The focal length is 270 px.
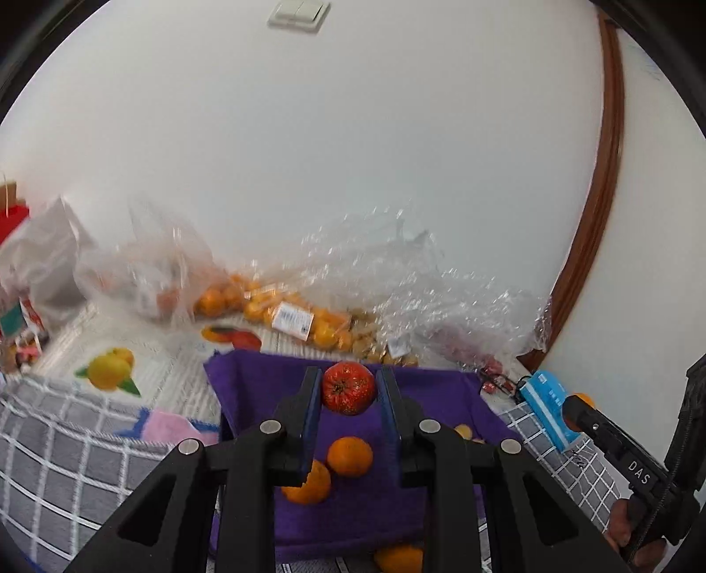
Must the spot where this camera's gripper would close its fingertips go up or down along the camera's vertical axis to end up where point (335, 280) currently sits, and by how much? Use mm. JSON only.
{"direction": "up", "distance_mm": 74}

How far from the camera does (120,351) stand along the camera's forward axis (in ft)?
0.732

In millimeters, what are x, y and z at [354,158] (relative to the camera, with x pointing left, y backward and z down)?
(-8, -381, -234)

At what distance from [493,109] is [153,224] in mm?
577

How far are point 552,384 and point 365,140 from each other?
52.5cm

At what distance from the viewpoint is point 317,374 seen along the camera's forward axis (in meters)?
0.109

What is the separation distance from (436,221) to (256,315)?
1.126ft

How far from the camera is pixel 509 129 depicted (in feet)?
1.254

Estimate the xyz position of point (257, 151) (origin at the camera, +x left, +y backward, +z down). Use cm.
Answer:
(14.1, -34.9, -23.8)

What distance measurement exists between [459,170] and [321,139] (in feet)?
0.809

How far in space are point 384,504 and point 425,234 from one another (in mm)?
419

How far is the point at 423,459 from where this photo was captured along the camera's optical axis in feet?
0.221

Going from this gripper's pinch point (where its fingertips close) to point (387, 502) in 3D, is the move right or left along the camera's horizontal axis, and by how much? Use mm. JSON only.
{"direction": "right", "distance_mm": 34}

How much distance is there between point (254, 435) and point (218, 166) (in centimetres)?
41.6

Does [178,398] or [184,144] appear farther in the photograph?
[184,144]

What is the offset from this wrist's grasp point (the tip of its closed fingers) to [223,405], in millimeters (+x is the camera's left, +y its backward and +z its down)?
(106, -70, 48)

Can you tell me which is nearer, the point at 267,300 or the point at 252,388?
the point at 252,388

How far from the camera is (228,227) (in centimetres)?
39.3

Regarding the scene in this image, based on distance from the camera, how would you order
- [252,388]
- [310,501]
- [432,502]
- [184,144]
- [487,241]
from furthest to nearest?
[487,241] > [184,144] > [252,388] > [310,501] > [432,502]

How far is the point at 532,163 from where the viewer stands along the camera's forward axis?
0.421 meters

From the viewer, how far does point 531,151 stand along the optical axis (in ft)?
1.336

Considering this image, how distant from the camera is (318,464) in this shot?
186mm

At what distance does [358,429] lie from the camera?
0.887 feet

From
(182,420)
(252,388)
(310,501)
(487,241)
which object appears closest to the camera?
(310,501)

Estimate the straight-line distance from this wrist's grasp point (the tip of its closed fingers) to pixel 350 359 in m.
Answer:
0.259

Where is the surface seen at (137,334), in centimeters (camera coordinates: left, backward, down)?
(26.3, -26.0, 3.4)

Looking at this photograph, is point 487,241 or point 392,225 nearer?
point 392,225
